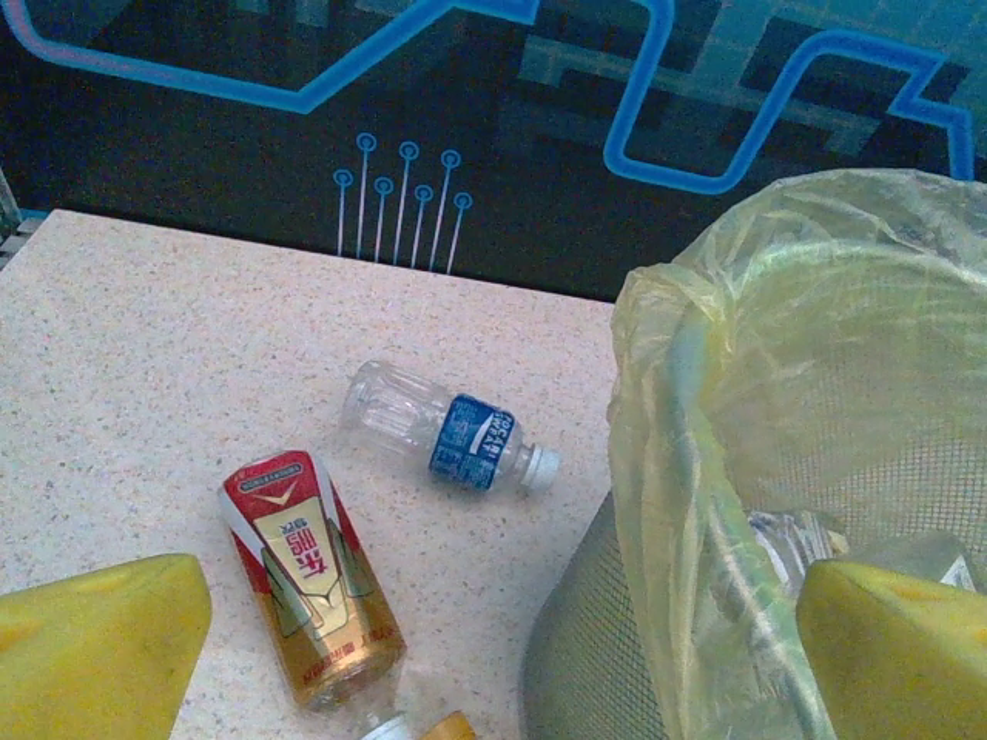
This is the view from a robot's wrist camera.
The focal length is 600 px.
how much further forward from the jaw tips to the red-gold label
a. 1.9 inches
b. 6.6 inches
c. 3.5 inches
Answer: b. 6.6 inches
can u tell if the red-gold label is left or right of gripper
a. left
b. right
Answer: a. left
